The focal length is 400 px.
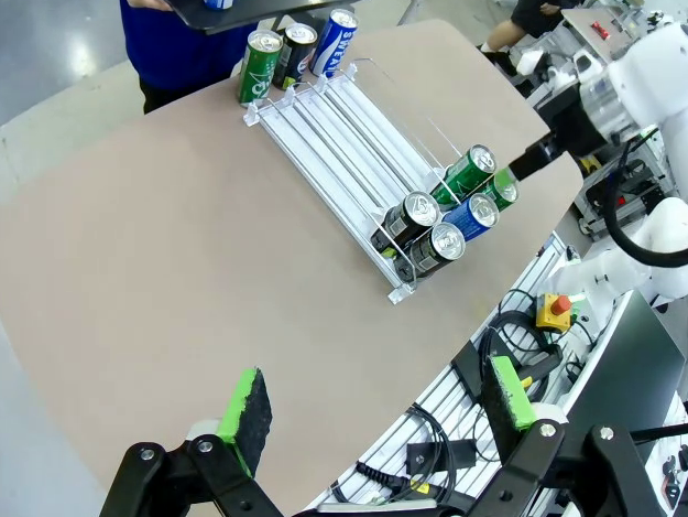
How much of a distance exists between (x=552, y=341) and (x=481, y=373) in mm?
237

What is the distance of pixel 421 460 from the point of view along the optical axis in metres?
0.65

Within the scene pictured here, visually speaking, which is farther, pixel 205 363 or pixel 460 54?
pixel 460 54

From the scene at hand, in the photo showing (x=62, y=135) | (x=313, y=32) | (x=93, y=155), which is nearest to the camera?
(x=93, y=155)

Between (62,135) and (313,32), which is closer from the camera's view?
(313,32)

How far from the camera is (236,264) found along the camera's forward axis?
526 millimetres

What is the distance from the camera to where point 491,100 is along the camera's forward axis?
0.87 meters

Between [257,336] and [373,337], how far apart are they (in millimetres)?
165

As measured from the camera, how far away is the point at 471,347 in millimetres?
772

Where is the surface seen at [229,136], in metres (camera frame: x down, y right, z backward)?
(-0.191, -0.178, -0.586)

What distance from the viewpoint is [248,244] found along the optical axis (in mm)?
540

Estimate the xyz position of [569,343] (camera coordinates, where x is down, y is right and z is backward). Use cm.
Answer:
(21.2, 56.8, -87.9)

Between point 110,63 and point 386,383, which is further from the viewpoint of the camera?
point 110,63

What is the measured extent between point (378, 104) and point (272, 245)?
36.0 cm

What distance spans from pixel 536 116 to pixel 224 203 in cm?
83.3

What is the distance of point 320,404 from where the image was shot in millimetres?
502

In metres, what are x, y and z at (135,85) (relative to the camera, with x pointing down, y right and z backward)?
(-0.771, -0.926, -1.495)

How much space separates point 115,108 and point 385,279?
1.49 meters

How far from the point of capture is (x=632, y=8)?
2.16m

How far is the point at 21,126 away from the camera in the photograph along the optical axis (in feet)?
4.06

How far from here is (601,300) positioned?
0.81 meters

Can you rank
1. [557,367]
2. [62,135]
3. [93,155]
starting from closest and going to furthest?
[93,155]
[557,367]
[62,135]

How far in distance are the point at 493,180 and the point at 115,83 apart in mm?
1681
